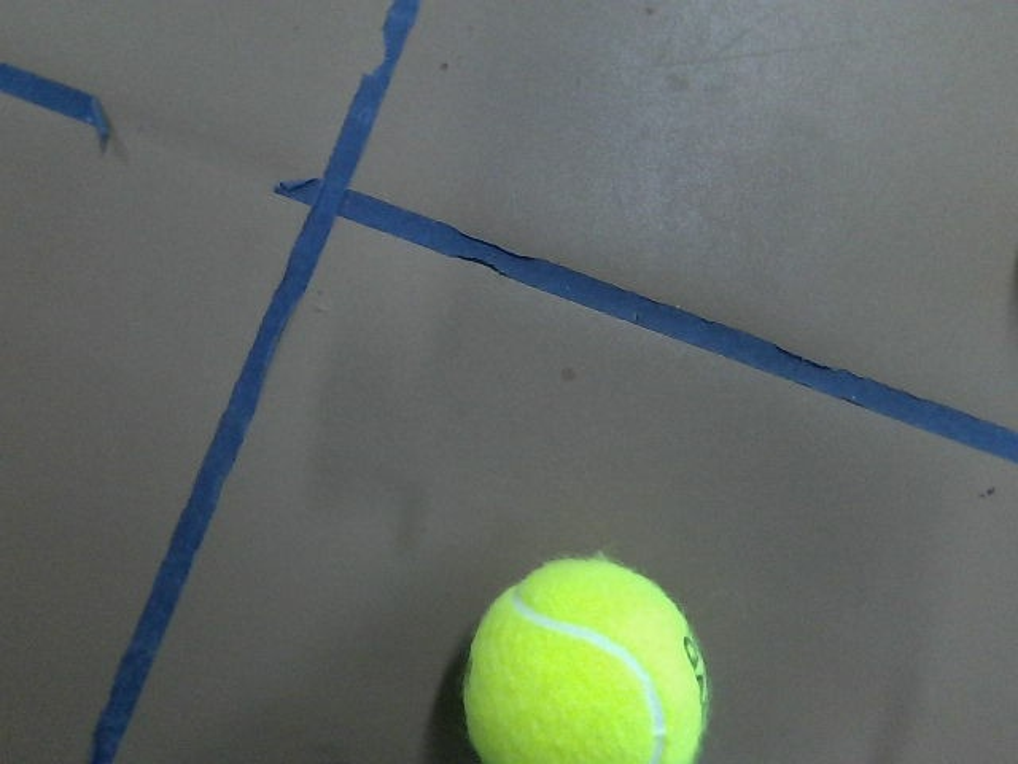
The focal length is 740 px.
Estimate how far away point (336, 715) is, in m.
0.238
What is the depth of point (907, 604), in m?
0.238
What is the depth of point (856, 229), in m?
0.246
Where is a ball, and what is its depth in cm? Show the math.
Position in the image: (584, 664)
Edges: (468, 660), (702, 660)
Size in pixels = 702 - 468 = 234 px
Real size ≈ 6.1 cm
Depth = focal length · real size / size in pixels = 740 · 6.1 / 234 = 19.3 cm
